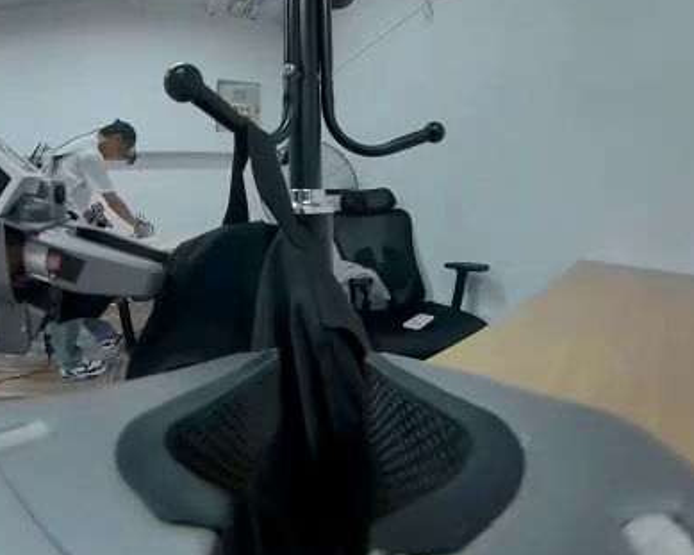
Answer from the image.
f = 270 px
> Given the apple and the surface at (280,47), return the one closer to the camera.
not in frame
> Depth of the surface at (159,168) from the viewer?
approximately 1.99 m
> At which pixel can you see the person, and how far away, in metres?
(106,195), 1.09 m
